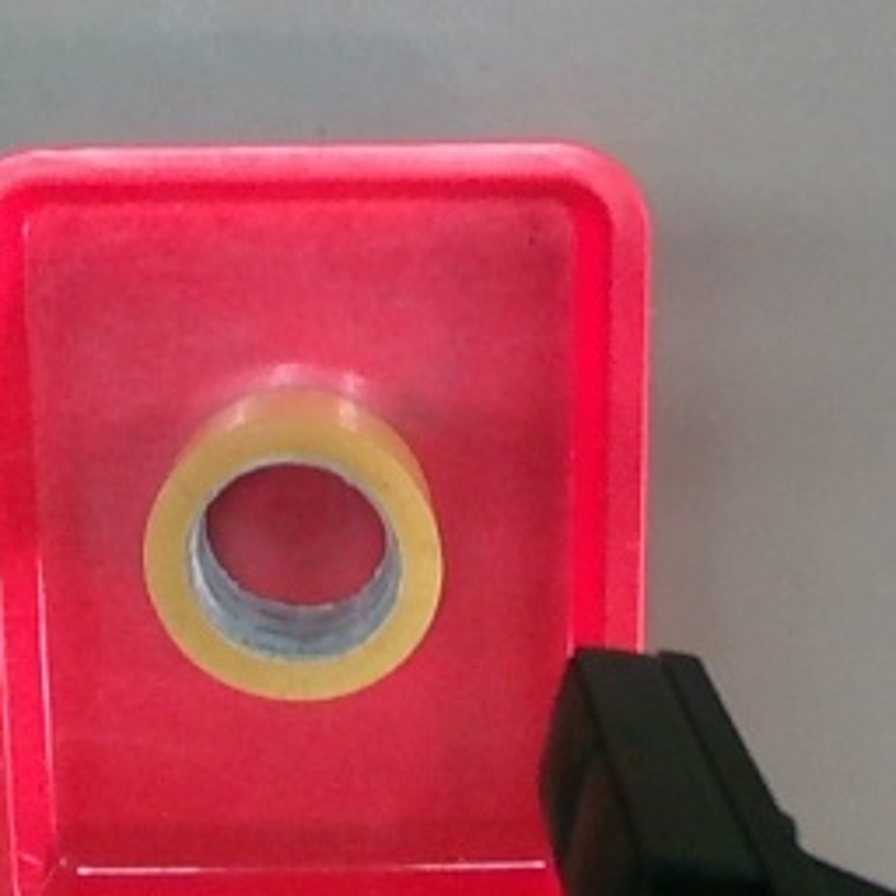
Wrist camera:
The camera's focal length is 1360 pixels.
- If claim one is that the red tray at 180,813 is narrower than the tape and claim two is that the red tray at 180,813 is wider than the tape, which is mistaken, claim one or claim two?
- Claim one
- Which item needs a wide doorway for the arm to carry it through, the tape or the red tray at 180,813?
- The red tray
